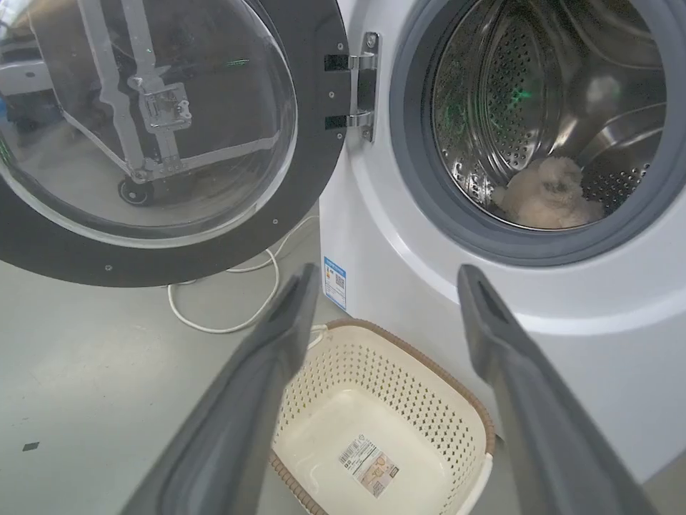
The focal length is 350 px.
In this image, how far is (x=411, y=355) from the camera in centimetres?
52.4

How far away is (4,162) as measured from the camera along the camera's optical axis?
33.4cm

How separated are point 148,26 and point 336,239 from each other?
1.393 feet

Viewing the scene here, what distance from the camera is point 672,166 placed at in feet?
0.841

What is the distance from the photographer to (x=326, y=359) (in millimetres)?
586

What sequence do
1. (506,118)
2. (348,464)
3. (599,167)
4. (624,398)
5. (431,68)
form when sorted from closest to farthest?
(624,398)
(431,68)
(348,464)
(599,167)
(506,118)

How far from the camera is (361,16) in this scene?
1.449ft

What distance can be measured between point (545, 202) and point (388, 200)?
0.238 metres

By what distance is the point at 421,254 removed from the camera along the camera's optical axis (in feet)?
1.728

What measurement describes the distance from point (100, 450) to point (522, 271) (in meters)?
0.684

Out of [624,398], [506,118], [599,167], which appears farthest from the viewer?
[506,118]

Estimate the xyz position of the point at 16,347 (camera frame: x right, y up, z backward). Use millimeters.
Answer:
(-653, -179, -735)

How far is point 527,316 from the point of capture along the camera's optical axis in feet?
1.375

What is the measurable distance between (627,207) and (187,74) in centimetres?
42.2

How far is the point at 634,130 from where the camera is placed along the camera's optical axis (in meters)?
0.540

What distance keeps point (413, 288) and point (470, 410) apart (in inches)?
7.54

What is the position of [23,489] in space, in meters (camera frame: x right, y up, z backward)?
(-0.466, -0.339, -0.524)

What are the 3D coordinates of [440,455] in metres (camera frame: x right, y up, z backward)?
(0.149, -0.304, -0.522)

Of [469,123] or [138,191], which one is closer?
[138,191]

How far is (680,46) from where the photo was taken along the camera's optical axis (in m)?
0.226

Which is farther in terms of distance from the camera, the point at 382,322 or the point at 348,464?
the point at 382,322

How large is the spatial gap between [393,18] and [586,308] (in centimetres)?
40.9

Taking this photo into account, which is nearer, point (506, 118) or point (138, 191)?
point (138, 191)
